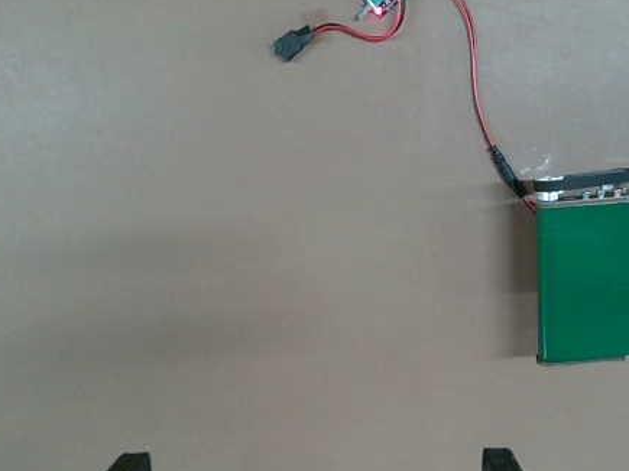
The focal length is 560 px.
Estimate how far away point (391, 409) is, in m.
0.617
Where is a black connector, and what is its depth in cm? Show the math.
Pixel: (295, 39)
Edge pixels: (279, 54), (306, 27)
Apparent span = sqrt((306 - 279)^2 + (54 - 27)^2) = 38 px
Real span ≈ 3.7 cm
Distance = focal length * real span / apparent span = 560 * 3.7 / 38 = 54.5 cm
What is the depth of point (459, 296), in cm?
59.0
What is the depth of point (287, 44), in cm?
52.2
